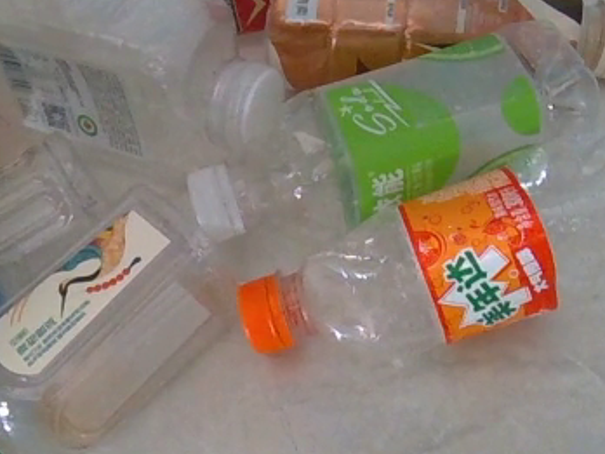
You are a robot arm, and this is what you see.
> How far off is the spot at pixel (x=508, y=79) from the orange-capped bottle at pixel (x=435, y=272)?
approx 3.4 in
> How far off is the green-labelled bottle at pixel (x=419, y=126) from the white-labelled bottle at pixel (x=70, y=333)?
approx 6.0 in
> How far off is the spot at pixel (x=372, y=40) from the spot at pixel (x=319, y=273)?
approx 4.7 in
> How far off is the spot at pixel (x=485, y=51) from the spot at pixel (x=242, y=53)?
approx 5.7 in
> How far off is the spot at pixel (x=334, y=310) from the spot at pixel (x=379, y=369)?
approx 1.5 in
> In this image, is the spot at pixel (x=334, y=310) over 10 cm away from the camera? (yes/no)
Yes.
